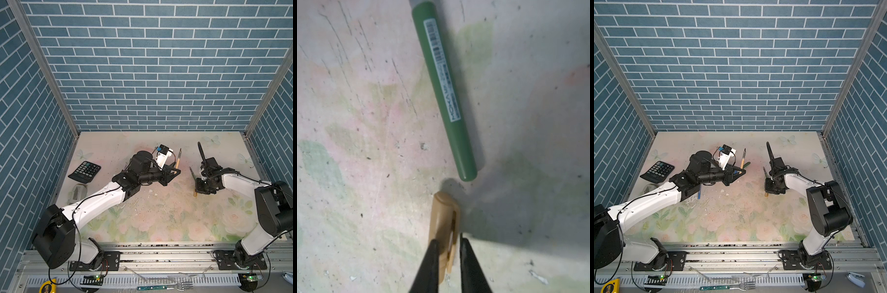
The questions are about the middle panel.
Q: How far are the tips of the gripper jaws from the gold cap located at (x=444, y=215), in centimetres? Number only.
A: 1.7
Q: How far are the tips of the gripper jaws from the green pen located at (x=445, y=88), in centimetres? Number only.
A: 8.1
